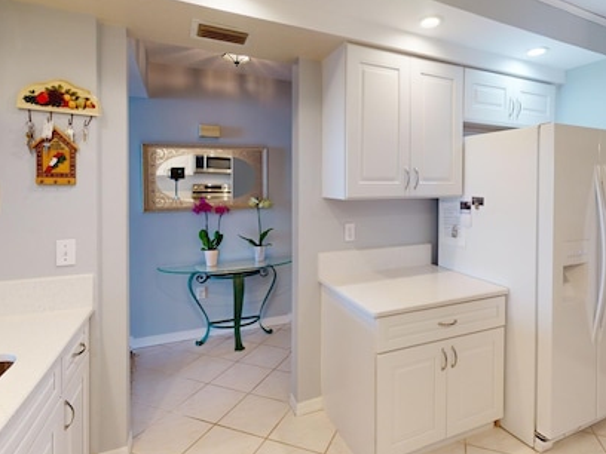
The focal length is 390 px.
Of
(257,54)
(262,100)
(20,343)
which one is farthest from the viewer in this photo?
(262,100)

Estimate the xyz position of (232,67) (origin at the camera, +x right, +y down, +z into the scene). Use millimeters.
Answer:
(-633, -1469, 3683)

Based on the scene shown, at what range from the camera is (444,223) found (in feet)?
8.63

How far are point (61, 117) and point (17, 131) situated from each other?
0.18m

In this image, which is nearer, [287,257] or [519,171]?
[519,171]

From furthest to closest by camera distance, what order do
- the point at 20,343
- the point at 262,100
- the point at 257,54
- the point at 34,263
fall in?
the point at 262,100 > the point at 257,54 > the point at 34,263 > the point at 20,343

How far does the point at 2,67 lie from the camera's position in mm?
1787

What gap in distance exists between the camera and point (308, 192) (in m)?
2.41

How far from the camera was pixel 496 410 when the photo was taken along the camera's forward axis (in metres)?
2.13

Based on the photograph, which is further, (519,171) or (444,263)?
(444,263)

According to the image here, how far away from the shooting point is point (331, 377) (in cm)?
233

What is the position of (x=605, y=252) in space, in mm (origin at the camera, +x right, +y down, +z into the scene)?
(1675, 144, 2042)

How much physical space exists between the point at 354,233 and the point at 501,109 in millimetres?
1329

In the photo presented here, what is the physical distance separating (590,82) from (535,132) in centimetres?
120

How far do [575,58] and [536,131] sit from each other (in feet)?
3.57

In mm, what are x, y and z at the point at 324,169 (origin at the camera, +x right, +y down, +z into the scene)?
(142, -349, 2400)

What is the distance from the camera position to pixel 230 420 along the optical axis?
243 cm

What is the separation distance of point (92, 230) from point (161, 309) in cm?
202

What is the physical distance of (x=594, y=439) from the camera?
207 cm

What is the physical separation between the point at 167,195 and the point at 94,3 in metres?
2.03

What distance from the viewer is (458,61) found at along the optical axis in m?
2.40

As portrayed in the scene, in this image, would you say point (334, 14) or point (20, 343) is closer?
point (20, 343)

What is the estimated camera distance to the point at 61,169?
6.12 feet
